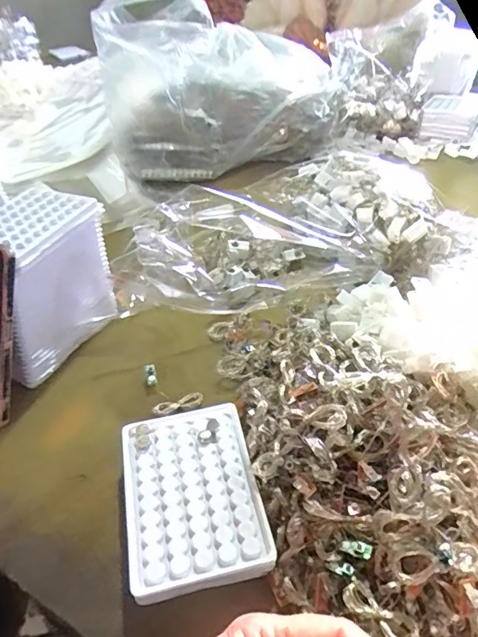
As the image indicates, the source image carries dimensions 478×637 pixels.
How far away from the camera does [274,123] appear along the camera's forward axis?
0.749m

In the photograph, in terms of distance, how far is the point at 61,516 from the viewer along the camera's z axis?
0.363m

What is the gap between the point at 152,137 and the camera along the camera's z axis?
2.459 feet

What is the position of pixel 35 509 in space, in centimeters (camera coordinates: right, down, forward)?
(-15.9, 14.9, 36.8)

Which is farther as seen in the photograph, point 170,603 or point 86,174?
point 86,174

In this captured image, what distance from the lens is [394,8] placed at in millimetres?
1250

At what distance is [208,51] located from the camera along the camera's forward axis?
0.738 meters

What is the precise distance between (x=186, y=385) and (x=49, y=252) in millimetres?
179

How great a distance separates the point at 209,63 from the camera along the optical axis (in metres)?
0.736

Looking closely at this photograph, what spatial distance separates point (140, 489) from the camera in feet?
1.123

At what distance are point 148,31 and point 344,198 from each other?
0.439 m

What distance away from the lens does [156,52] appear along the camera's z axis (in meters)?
0.679

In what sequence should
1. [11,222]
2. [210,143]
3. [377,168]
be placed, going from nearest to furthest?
[11,222], [377,168], [210,143]

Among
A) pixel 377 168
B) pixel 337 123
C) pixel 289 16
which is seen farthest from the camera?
pixel 289 16

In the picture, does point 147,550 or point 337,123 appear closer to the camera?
point 147,550

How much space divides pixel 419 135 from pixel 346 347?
621 millimetres

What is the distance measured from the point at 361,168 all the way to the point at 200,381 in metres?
0.331

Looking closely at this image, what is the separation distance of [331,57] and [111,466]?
29.61 inches

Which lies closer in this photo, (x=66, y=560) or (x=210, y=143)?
(x=66, y=560)

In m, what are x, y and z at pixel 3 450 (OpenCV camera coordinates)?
(-0.206, 0.116, 0.412)

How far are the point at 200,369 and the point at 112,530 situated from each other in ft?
0.568

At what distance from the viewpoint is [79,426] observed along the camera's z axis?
430 mm

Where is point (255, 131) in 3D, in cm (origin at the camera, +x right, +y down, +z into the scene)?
(2.8, -30.7, 75.7)
